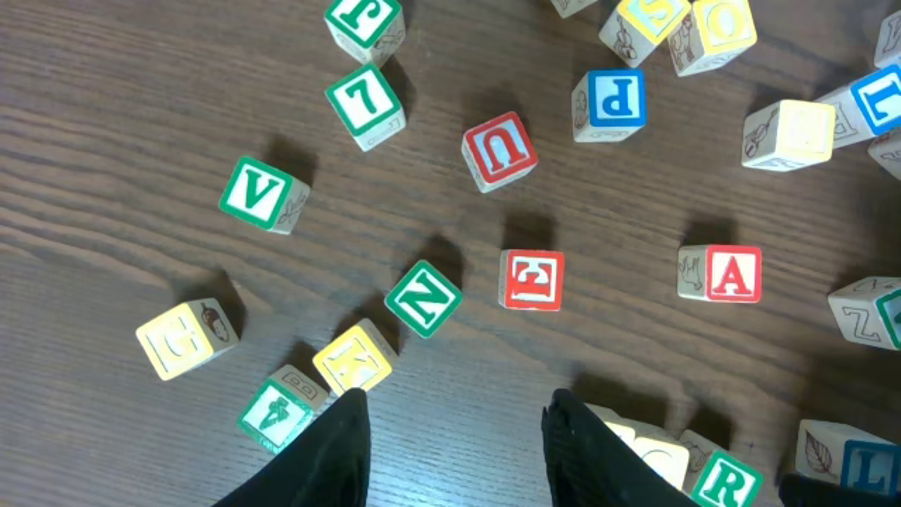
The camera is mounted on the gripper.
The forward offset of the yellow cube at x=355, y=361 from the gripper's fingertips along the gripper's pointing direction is 0.112 meters.
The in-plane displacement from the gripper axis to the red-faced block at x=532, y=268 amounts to 0.041 meters to the right and 0.037 meters down.
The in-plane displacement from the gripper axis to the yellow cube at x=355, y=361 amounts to 0.049 meters to the left and 0.078 meters down.
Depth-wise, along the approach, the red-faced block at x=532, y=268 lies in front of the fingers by 0.136 meters.
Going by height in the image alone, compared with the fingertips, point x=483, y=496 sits lower.
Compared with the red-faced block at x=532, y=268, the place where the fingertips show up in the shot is lower.
